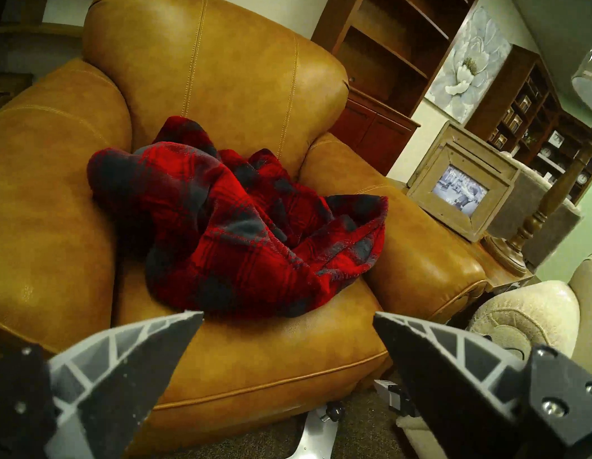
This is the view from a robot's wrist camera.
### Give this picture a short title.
Plaid Blanket on a Leather Armchair

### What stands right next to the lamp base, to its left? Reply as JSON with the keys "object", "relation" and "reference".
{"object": "framed photo", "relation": "next to", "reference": "lamp base"}

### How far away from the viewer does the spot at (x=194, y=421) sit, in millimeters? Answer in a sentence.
Judging by eye, the spot at (x=194, y=421) is 320 millimetres from the camera.

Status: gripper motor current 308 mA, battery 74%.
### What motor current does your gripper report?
308 mA

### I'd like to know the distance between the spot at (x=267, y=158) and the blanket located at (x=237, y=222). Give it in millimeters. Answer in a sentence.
The blanket located at (x=237, y=222) lies at a distance from the spot at (x=267, y=158) of about 414 millimetres.

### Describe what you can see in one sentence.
A crumpled red and dark plaid blanket lies on a tan leather armchair in a living room, with a framed photo, a lamp base and wooden shelves behind it and two gripper fingers in front.

